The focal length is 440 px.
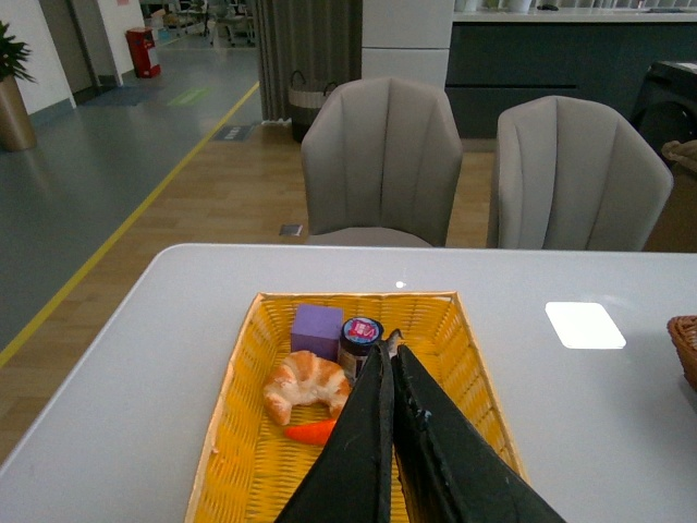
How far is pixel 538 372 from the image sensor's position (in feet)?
1.854

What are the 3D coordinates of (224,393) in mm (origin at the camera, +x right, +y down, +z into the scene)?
(-125, 129, 443)

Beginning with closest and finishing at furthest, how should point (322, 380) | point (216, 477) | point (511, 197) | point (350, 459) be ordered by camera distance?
point (350, 459)
point (216, 477)
point (322, 380)
point (511, 197)

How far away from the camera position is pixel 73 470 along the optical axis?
0.455 m

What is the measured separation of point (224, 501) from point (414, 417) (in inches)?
14.69

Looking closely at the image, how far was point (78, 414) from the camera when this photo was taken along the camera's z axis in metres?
0.512

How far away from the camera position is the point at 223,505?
0.376 metres

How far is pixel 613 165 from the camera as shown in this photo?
114.3cm

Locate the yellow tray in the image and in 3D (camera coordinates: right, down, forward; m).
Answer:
(242, 459), at (-0.104, 0.189, 0.426)

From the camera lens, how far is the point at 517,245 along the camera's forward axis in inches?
46.64

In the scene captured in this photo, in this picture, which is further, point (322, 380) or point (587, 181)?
point (587, 181)

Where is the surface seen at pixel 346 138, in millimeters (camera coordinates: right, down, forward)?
(-2, -358, 1209)

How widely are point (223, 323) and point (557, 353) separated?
47.7 cm

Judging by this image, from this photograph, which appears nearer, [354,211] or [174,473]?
[174,473]

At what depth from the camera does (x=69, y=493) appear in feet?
1.423

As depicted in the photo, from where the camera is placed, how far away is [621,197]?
1.159 m

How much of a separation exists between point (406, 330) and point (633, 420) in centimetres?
28.5

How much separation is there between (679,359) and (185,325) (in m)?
0.695
